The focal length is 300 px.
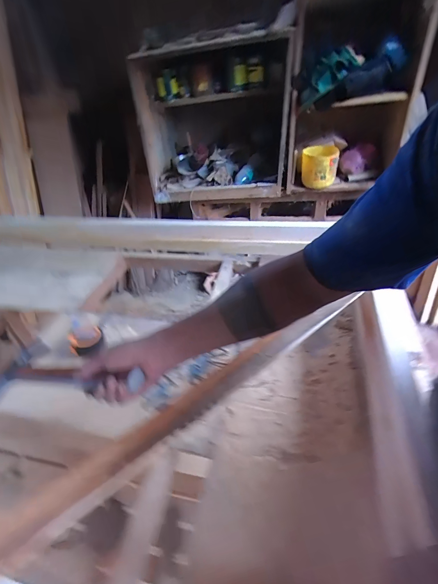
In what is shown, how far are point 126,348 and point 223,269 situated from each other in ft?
1.906

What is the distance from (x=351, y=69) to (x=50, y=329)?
5.074 ft

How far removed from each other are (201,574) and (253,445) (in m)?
0.178

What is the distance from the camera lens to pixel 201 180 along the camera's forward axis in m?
1.794

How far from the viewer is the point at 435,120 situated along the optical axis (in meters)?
0.243

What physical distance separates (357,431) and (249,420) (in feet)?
0.601

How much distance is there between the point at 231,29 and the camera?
1.289 meters

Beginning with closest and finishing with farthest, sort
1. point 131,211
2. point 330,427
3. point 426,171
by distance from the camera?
point 426,171
point 330,427
point 131,211

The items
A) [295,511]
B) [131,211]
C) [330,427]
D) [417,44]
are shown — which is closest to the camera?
[295,511]

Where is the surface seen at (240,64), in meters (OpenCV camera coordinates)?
(0.104, -1.119, 1.470)

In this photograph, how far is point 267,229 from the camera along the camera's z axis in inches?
35.01

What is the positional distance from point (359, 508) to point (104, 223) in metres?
1.025

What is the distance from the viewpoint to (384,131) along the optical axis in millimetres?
1506

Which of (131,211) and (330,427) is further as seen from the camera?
(131,211)

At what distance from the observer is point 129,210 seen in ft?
7.426

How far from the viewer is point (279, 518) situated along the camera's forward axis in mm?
425

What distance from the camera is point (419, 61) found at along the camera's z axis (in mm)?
1270

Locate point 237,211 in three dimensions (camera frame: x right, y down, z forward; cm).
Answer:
(12.6, -55.7, 206.4)

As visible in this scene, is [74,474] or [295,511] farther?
[295,511]

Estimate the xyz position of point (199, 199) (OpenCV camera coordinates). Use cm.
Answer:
(-11.2, -54.4, 174.9)

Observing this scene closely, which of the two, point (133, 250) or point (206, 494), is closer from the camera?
point (206, 494)

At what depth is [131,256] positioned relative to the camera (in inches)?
43.32

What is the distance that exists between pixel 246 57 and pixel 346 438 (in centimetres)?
161.5
